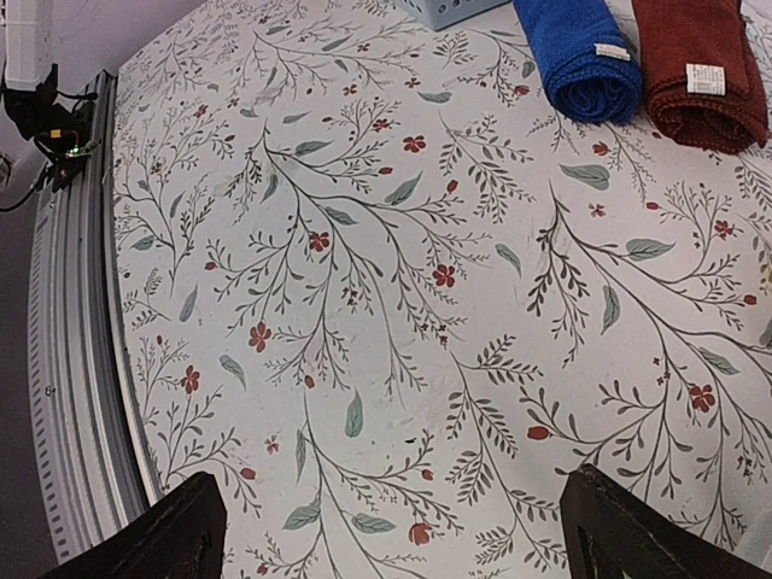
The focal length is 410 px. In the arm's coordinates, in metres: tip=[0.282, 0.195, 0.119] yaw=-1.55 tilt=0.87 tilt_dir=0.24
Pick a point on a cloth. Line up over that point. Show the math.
Cloth: at (701, 33)
Going straight down, the gripper lands at: (450, 472)
Offset right in the picture ≈ 0.207 m
Offset up in the picture ≈ 0.233 m
Picture right, in the arm's axes = (cos(yaw), sin(yaw)) = (cos(-1.55), sin(-1.55)) = (0.021, -1.000)
Picture up, in the arm's axes = (-sin(yaw), cos(yaw)) = (1.000, 0.021)
Move = offset right · picture right + offset up · picture up = 0.207 · (0.021, -1.000) + 0.233 · (1.000, 0.021) = (0.237, -0.202) m
Goal = tip + move = (0.282, 0.195) + (0.237, -0.202) = (0.519, -0.007) m
Distance to move = √(0.237² + (-0.202)²) = 0.311 m
Lined up already (within 0.02 m)? 0.311 ≥ 0.02, so no
